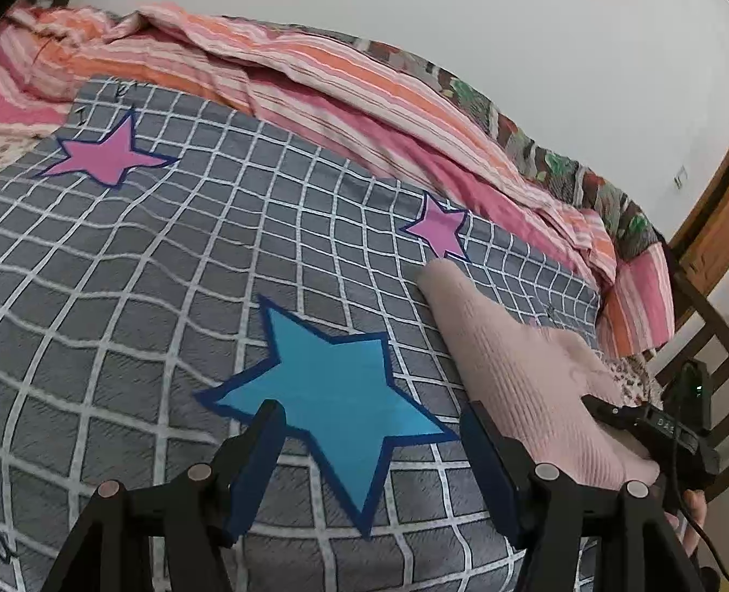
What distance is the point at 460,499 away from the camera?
0.570ft

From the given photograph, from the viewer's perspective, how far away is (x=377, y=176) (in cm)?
45.7

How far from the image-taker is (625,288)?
22.97 inches

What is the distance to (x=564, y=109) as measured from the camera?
0.605m

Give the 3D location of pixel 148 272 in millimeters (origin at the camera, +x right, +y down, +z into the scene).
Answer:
(-147, -19, 193)

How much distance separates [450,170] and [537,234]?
21.1 centimetres

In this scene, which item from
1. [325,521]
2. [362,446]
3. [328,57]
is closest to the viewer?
[325,521]

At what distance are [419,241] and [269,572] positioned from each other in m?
0.414

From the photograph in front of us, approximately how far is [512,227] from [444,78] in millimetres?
325

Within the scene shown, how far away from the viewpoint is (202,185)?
334 millimetres

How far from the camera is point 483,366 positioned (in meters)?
0.252

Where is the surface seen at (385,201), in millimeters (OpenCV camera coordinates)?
(28, -130, 447)

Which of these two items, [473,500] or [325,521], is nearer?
[325,521]

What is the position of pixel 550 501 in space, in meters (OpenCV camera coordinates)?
(0.043, 0.047, 0.057)

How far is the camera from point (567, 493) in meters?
0.059

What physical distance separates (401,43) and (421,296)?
21.58 inches

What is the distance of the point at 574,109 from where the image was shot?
1.980 ft

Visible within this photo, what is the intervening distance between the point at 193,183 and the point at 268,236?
0.403ft

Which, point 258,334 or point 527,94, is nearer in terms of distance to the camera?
point 258,334

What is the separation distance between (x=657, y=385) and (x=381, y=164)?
0.829m

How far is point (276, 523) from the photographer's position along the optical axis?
0.406ft

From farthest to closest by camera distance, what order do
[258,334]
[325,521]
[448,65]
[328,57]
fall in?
[448,65], [328,57], [258,334], [325,521]

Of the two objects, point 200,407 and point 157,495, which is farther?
point 200,407
